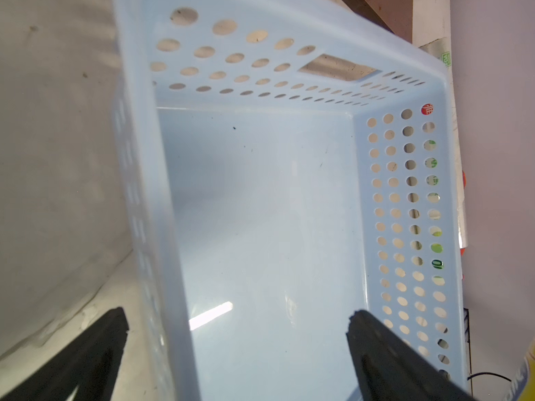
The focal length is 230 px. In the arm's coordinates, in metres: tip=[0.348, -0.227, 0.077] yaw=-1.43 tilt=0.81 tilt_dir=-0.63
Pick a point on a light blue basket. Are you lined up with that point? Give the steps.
Light blue basket: at (281, 177)
Going straight down, the gripper lands at: (186, 287)
Offset right in the picture ~ 0.076 m
Offset up in the picture ~ 0.068 m
Picture right, in the arm's axes = (cos(yaw), sin(yaw)) = (cos(-1.43), sin(-1.43)) = (0.140, -0.990)
Picture up, in the arm's axes = (-sin(yaw), cos(yaw)) = (0.990, 0.140)
Move = offset right * picture right + offset up * picture up = 0.076 * (0.140, -0.990) + 0.068 * (0.990, 0.140) = (0.078, -0.066) m
Goal = tip + move = (0.348, -0.227) + (0.078, -0.066) = (0.426, -0.293) m
Distance to move = sqrt(0.078**2 + (-0.066)**2) = 0.102 m
Lined up (within 0.02 m)? 0.102 >= 0.02, so no
